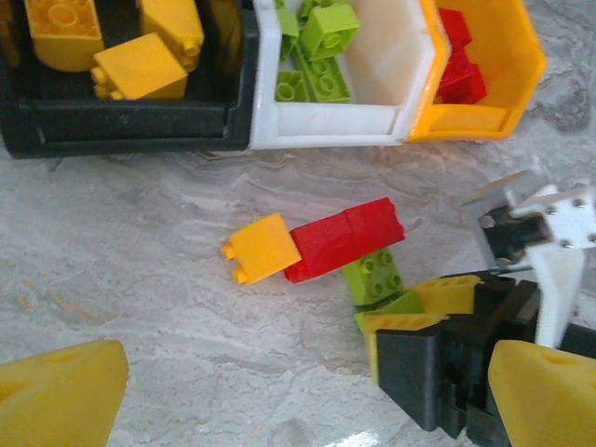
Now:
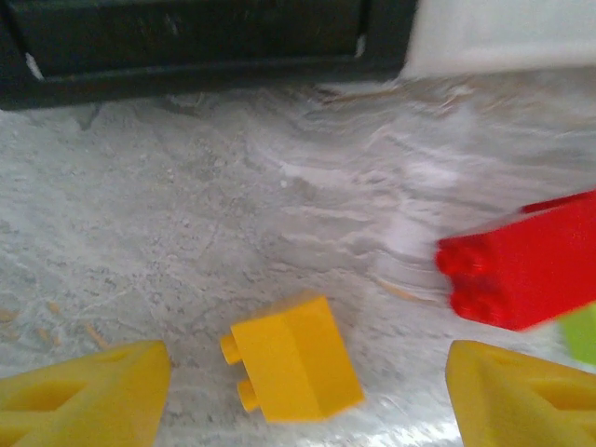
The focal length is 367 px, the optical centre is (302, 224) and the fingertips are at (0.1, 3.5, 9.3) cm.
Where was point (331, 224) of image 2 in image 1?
[212, 230]
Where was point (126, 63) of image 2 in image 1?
[94, 137]
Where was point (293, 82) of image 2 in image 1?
[189, 148]
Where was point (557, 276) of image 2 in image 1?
[330, 250]
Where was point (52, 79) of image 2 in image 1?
[50, 143]
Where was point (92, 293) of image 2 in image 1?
[57, 273]
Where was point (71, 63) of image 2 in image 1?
[62, 136]
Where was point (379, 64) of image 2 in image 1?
[235, 142]
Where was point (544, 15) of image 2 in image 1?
[317, 122]
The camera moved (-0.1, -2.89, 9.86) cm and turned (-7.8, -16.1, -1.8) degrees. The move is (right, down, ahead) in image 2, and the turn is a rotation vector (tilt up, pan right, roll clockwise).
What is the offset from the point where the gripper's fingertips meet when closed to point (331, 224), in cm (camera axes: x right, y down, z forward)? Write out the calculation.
Same point in image 1: (212, 230)
Lens distortion: small
With the camera's turn undone = (212, 230) rotated by (7.8, 16.1, 1.8) degrees = (317, 179)
Disparity in y = 179 - 224 = -45 px
Pixels from centre = 179 - 224 = -45 px
Depth = (focal length * move down - pixels from centre * move ahead) / disparity = (367 * (-2.89) - (-45) * 9.86) / (-45) = (-1060.63 - (-443.7)) / (-45) = -616.93 / (-45) = 13.7 cm
Right of the camera = (x - centre x) * depth / focal length = (331 - 302) * 13.7 / 367 = 1.1 cm
Down from the camera = (y - centre y) * depth / focal length = (224 - 224) * 13.7 / 367 = 0.0 cm
Offset = (right, down, depth) - fingertips = (1.1, 0.0, 13.7) - (0.1, 3.5, 9.3) = (1.0, -3.5, 4.4) cm
Between the fingers? no
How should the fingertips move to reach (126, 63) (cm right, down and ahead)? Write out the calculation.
Same point in image 1: (94, 137)
Lens distortion: small
With the camera's turn undone = (94, 137) rotated by (7.8, 16.1, 1.8) degrees = (212, 90)
Disparity in x = 212 - 126 = 86 px
Pixels from centre = 212 - 302 = -90 px
Depth = (focal length * move right - pixels from centre * move ahead) / disparity = (367 * (-0.1) - (-90) * 9.86) / 86 = (-36.7 - (-887.4)) / 86 = 850.7 / 86 = 9.9 cm
Right of the camera = (x - centre x) * depth / focal length = (126 - 302) * 9.9 / 367 = -4.7 cm
Down from the camera = (y - centre y) * depth / focal length = (63 - 224) * 9.9 / 367 = -4.3 cm
Offset = (right, down, depth) - fingertips = (-4.7, -4.3, 9.9) - (0.1, 3.5, 9.3) = (-4.8, -7.8, 0.6) cm
Between the fingers? no
